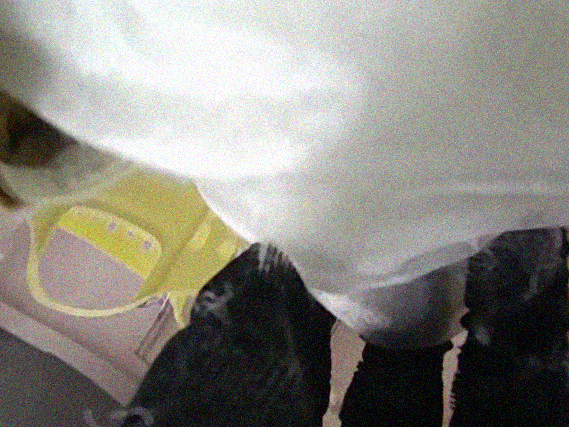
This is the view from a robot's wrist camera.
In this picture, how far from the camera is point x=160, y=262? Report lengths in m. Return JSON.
{"value_m": 0.309}
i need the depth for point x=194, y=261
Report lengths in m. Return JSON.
{"value_m": 0.314}
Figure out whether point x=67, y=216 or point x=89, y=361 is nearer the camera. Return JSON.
{"value": "point x=67, y=216"}
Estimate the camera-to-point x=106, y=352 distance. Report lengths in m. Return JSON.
{"value_m": 0.718}
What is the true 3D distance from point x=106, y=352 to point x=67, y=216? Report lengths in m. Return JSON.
{"value_m": 0.443}
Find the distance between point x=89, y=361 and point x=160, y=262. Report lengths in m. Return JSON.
{"value_m": 0.487}
